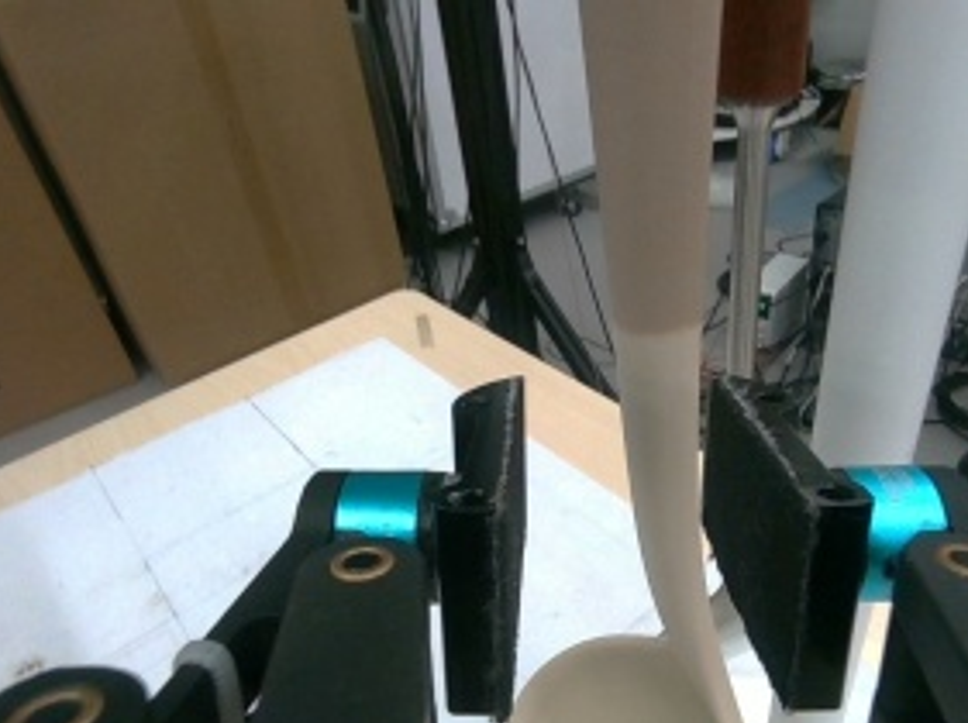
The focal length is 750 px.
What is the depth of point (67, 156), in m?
1.569
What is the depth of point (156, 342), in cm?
183.4
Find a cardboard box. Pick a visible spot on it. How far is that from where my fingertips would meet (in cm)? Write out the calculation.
Where the fingertips would meet: pixel (601, 455), depth ≈ 11.2 cm
Cardboard box: pixel (194, 98), depth ≈ 167.9 cm
Ahead = object depth - fingertip depth = 167.9 - 11.2 = 156.7 cm
Right of the fingertips ≈ -79.2 cm
Down from the fingertips ≈ -71.3 cm
Distance = √(ahead² + right² + down²) = √(156.7² + (-79.2)² + (-71.3)²) = 189.5 cm
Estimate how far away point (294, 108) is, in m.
1.835
